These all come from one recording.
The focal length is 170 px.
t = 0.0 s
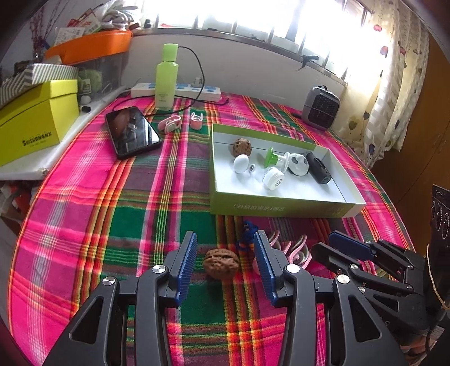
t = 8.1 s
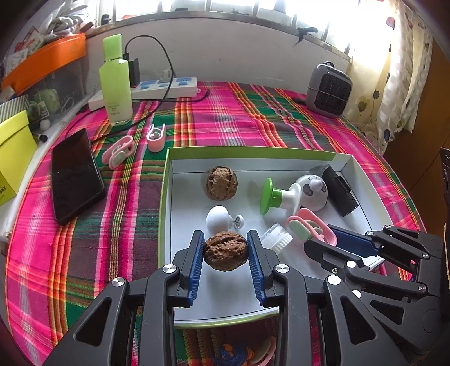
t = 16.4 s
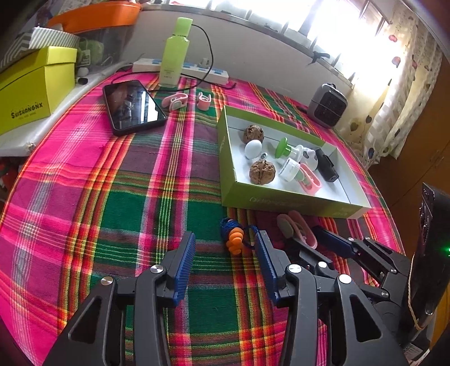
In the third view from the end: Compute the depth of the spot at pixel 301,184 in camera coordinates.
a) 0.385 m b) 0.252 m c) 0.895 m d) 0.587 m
b

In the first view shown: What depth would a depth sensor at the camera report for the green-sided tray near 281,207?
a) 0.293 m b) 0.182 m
b

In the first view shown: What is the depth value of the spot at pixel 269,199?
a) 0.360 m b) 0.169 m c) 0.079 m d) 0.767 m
b

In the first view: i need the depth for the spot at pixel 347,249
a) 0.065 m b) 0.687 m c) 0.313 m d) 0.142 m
d

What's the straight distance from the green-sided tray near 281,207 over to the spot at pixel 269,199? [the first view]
0.025 m

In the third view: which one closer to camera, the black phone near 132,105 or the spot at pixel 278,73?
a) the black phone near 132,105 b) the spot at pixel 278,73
a

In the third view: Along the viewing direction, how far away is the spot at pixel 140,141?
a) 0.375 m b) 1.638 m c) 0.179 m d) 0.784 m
c

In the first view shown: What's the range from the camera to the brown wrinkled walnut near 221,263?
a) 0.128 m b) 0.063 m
a

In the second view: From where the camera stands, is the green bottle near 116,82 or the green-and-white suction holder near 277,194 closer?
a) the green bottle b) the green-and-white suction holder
b

